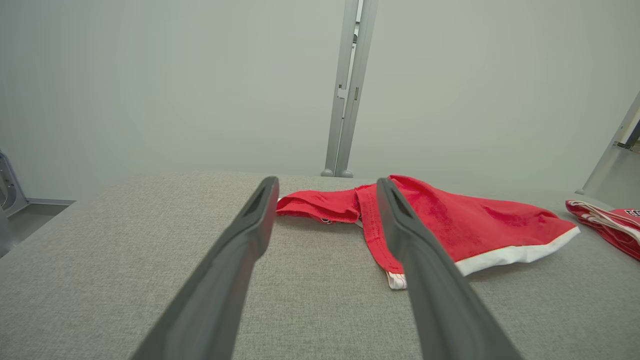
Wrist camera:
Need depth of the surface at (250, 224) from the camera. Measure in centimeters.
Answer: I'd estimate 7.8cm.
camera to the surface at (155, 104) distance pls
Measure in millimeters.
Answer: Approximately 661mm.
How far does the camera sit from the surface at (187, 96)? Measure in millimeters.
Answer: Maybe 660mm.
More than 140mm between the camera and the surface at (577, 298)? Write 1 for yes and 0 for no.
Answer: 1
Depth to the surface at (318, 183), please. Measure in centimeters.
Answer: Maybe 43.8cm.
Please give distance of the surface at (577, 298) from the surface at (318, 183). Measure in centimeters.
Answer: About 36.4cm, straight-line.
